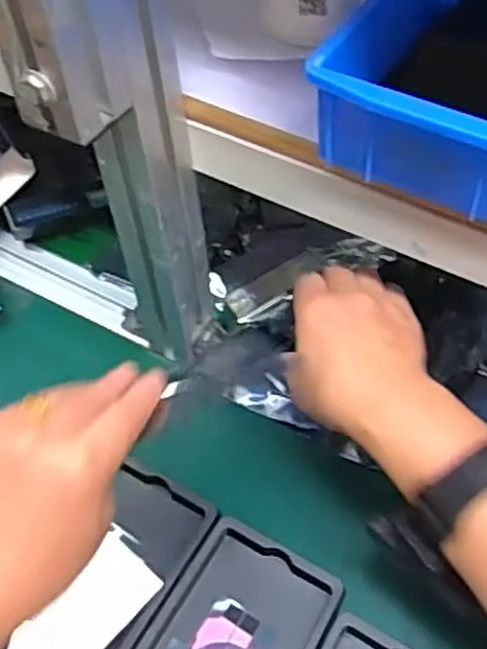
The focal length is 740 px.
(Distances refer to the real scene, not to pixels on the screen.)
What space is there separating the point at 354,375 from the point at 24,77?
0.743 feet

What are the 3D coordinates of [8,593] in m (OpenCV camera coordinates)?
(-0.099, 0.113, 0.342)

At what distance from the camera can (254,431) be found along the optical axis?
0.56 m

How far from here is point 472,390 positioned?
0.56 m

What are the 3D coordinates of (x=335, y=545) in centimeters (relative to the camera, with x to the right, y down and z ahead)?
(6.3, 14.7, 51.0)

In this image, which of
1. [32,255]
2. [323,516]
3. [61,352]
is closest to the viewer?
[323,516]

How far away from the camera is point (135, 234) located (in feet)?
1.58

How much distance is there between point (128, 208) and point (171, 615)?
0.25 m

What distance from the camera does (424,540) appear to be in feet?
1.31

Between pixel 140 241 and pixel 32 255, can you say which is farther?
pixel 32 255

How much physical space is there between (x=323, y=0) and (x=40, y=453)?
299 mm

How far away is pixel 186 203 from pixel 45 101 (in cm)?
13.8

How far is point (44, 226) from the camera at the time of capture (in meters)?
0.67

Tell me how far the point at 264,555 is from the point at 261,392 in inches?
4.79

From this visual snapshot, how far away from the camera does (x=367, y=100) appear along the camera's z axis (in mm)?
329

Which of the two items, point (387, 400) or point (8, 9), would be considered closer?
point (8, 9)

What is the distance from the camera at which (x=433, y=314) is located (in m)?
0.56

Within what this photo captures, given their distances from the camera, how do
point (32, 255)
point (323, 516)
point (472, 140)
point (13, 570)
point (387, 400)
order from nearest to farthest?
point (472, 140), point (13, 570), point (387, 400), point (323, 516), point (32, 255)

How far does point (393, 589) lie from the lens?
0.49 meters

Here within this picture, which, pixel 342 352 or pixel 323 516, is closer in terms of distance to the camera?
pixel 342 352

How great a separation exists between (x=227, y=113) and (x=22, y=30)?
12.8cm

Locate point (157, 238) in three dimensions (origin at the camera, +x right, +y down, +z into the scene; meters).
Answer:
(-0.054, -0.055, 0.476)

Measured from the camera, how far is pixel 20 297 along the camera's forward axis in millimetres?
627
